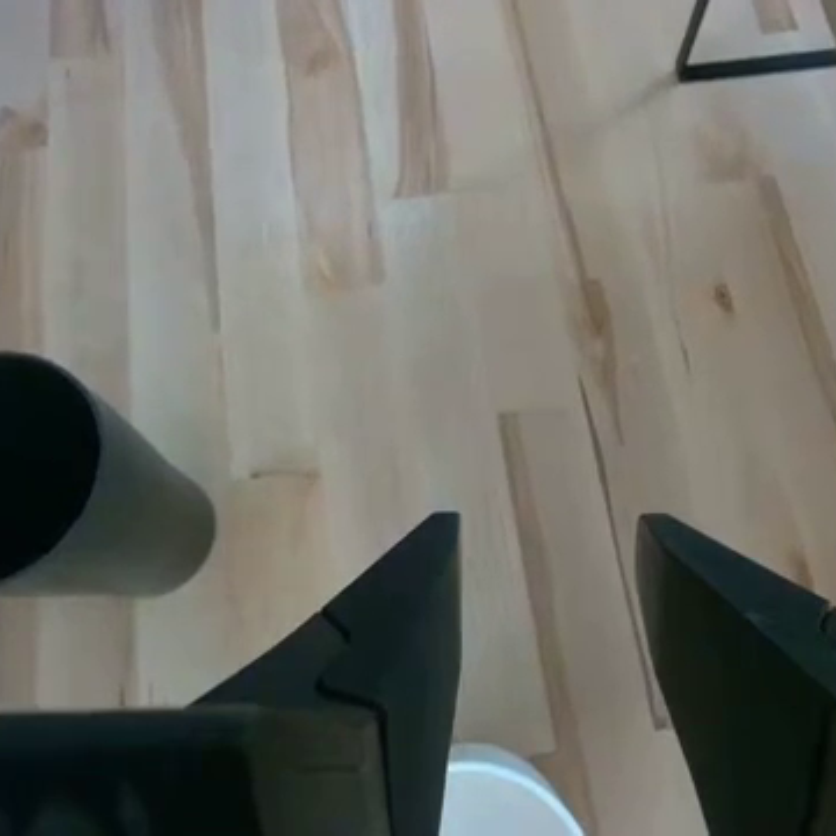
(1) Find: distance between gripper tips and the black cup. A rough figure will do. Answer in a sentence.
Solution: From the fingertips, the distance to the black cup comes to 267 millimetres.
